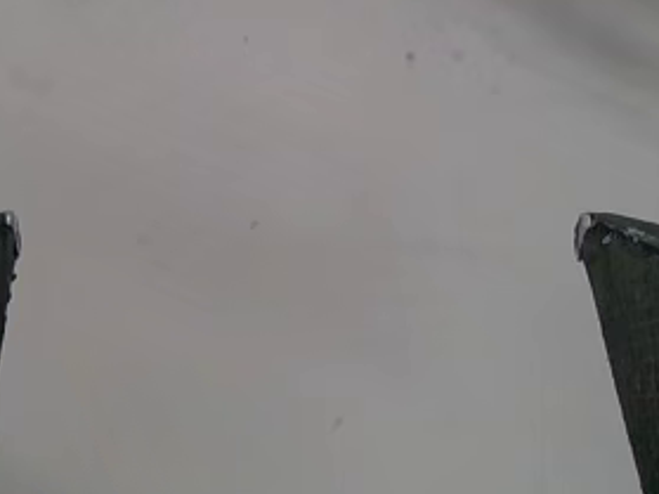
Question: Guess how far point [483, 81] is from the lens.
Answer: 21.1 cm.

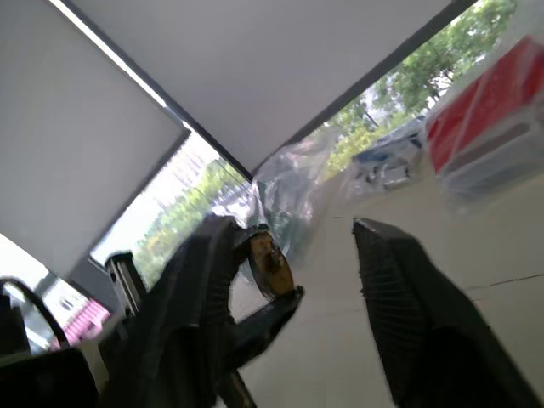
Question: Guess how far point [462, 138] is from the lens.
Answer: 33.5 cm.

